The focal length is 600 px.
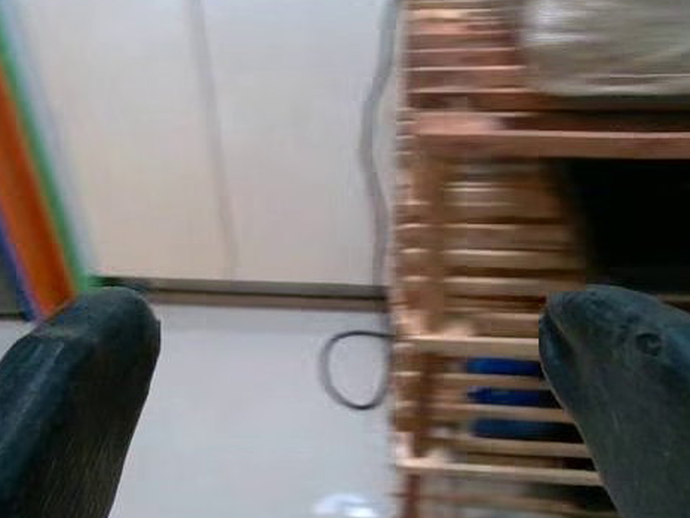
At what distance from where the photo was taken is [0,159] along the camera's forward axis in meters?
0.912

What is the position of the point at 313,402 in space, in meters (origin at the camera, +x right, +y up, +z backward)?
(-0.052, -0.231, -0.961)

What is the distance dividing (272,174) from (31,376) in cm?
91.1

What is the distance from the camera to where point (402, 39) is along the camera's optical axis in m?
0.818

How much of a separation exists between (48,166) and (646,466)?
1.065 m

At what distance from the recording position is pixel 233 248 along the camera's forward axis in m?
1.053

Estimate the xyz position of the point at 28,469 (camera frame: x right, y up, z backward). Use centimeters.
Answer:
(-3.1, -2.1, -5.7)

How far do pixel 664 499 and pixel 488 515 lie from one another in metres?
0.801

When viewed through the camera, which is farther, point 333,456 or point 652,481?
point 333,456

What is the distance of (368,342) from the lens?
106.4 cm

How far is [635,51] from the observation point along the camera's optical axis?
0.349 metres

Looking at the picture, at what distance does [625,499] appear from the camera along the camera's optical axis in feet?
0.279

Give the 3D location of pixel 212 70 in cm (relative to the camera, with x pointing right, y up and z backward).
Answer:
(-19.6, 27.9, -87.2)

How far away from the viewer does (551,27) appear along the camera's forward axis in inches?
13.77

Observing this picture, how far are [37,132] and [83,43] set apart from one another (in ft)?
0.580

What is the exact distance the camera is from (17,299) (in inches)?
43.55

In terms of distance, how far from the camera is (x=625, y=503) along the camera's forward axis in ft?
0.281

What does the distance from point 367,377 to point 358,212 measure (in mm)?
273

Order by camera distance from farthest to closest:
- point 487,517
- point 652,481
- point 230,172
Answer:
point 230,172 → point 487,517 → point 652,481

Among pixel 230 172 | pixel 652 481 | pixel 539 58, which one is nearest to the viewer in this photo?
pixel 652 481

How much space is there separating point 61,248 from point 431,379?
2.628 feet

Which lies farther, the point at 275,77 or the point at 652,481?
the point at 275,77

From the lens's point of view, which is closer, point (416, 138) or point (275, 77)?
point (416, 138)
